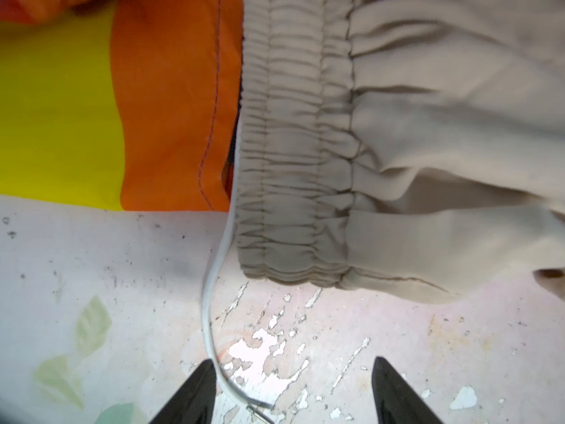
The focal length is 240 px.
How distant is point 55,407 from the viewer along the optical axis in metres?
0.13

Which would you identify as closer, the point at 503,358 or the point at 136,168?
the point at 136,168

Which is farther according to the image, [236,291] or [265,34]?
[236,291]

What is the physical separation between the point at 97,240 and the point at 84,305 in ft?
0.11

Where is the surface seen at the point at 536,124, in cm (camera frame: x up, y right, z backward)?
(3.5, 10.9, -9.9)

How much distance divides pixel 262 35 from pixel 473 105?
0.09 m

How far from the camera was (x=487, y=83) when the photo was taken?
0.322 ft

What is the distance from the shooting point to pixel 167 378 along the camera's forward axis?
0.13 metres

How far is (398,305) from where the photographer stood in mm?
146

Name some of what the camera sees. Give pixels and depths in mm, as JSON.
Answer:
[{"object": "waistband", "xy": [292, 147], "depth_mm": 97}]

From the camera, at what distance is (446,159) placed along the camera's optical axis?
0.313 ft

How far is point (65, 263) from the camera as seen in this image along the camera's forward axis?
124 mm

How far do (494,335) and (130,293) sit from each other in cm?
23.8

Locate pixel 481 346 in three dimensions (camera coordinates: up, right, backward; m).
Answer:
(-0.089, 0.142, -0.156)

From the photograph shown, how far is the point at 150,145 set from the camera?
0.353ft

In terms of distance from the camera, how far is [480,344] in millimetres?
156

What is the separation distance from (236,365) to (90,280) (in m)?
0.09

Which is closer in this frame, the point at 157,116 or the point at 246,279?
the point at 157,116
